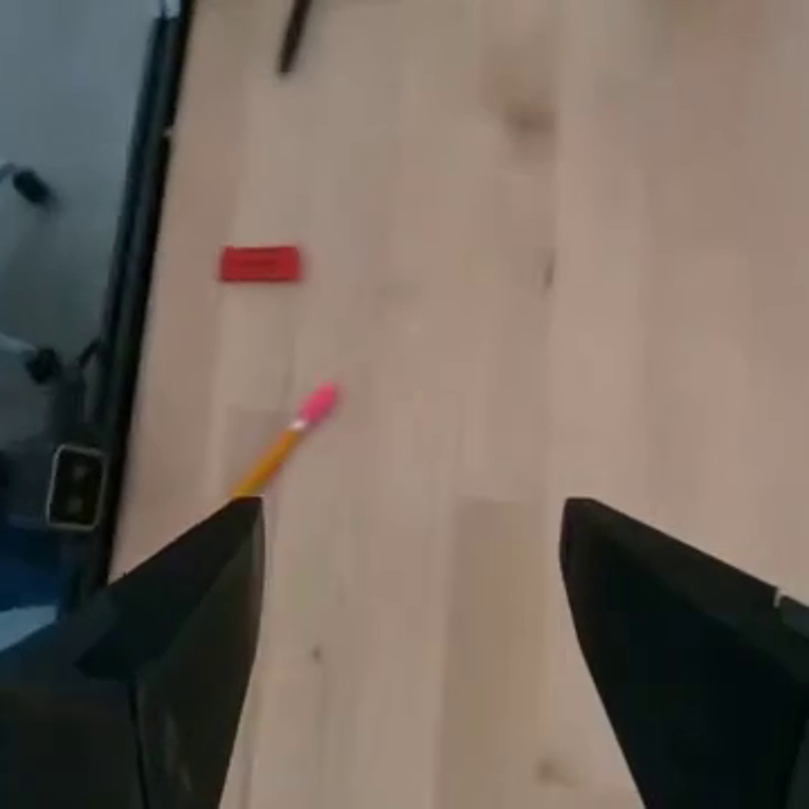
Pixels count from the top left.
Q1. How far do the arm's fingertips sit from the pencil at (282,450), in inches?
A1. 11.7

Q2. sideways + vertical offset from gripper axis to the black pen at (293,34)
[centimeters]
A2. 4.1 to the left, then 11.1 up

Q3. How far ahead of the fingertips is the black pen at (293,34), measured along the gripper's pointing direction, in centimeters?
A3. 41.2

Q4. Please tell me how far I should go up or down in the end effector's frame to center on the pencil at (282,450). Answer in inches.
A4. 4.4 down

